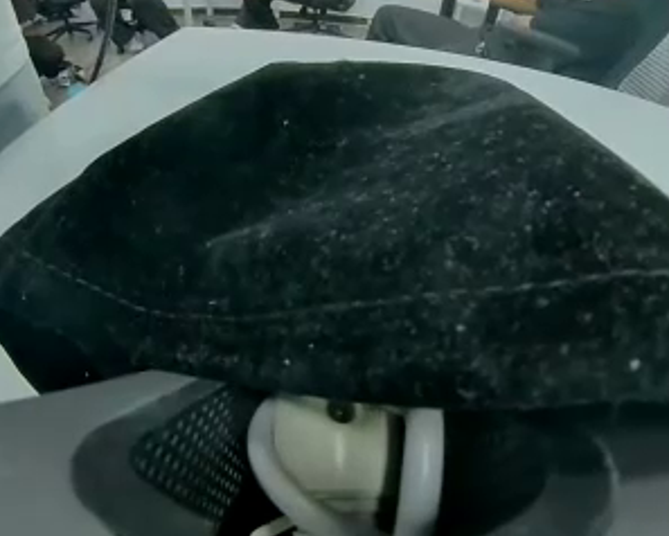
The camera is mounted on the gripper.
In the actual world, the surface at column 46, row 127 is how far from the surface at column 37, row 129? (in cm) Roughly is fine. 1 centimeter
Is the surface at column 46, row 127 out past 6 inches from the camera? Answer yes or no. Yes.
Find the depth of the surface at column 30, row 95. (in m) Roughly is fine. The depth is 0.23 meters.
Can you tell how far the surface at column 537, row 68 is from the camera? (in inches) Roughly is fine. Approximately 29 inches.
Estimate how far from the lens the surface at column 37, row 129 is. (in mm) Depth: 237 millimeters.
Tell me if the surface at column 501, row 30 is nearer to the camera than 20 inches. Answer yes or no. No.
